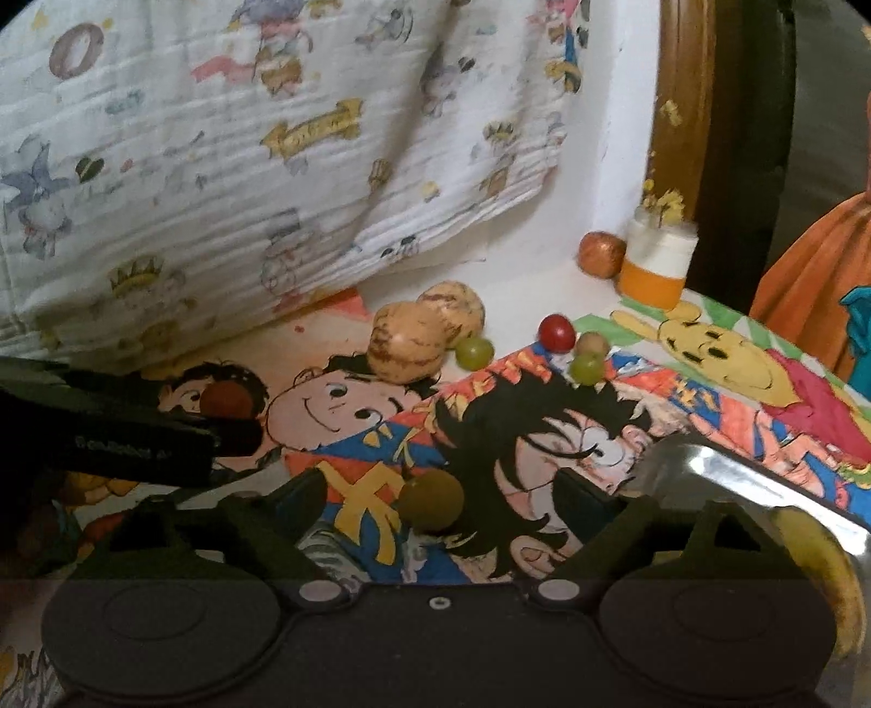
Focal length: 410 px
Operator: is the green grape thinner than 40 mm across
Answer in JSON.
Robot: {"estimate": true}
Operator: At what distance from the camera does the orange ball appear? (Unit: mm) Answer in JSON.
Robot: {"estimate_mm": 477}
Operator: Compare the olive-brown fruit at pixel <431, 500> with the green grape: which one is closer to the camera? Answer in JSON.
Robot: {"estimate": "olive-brown fruit"}
Operator: Please tell me whether the metal tray or the small red fruit at pixel <557, 333> is farther from the camera. Answer in JSON.
Robot: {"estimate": "small red fruit"}
Operator: How much is the distance from the olive-brown fruit at pixel <431, 500> to the orange ball at pixel <602, 255>? (Unit: mm) Answer in JSON.
Robot: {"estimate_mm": 424}
